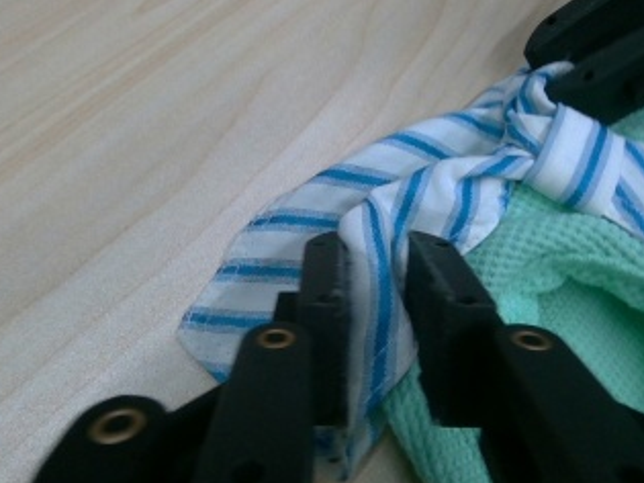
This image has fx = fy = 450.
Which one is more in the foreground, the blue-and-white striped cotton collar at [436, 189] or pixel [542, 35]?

blue-and-white striped cotton collar at [436, 189]

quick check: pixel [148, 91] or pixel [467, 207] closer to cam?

pixel [467, 207]

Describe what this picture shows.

Black gripper fingers pinch a blue-and-white striped piece of fabric beside a textured green cloth on a light wood-grain surface, with another black gripper-like part at the top right.

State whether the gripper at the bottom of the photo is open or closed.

Closed on the striped fabric.

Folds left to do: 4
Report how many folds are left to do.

There are 4 folds left to do.

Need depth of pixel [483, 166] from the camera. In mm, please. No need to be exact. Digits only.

113

